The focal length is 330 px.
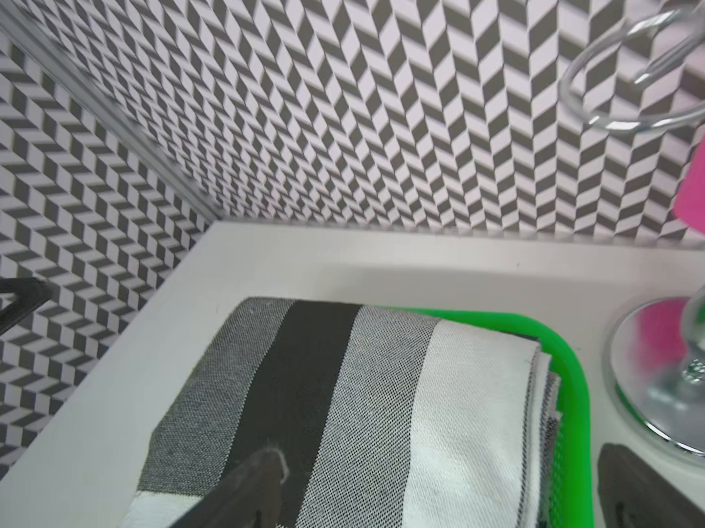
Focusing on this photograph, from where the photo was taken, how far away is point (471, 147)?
376mm

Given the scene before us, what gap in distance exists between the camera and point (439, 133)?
1.258 feet

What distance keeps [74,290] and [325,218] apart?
46.3 cm

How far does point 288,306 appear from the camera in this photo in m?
0.340

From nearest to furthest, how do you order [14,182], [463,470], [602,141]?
[463,470]
[602,141]
[14,182]

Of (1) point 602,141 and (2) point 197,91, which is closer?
(1) point 602,141

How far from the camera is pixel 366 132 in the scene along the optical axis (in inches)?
17.14

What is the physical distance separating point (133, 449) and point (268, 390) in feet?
1.121

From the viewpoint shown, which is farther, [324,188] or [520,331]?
[324,188]

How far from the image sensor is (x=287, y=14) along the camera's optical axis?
360mm

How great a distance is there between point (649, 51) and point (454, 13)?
16.2 cm

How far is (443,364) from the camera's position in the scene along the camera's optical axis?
0.795ft

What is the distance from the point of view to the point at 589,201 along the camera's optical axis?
1.155 feet

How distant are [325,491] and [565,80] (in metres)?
0.374

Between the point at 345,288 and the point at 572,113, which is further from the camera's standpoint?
the point at 345,288

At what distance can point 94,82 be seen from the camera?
63.3cm

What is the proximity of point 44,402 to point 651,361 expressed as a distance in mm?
899

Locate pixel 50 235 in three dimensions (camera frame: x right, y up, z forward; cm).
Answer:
(-50.1, 4.4, 64.5)

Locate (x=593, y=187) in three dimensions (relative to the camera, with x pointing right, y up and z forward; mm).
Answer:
(276, 82, 336)

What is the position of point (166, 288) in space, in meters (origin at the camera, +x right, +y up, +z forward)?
(-0.360, -0.046, 0.721)

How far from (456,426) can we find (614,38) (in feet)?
1.011

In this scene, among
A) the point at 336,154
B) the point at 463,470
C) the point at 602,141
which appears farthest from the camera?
the point at 336,154

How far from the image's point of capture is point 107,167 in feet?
2.254
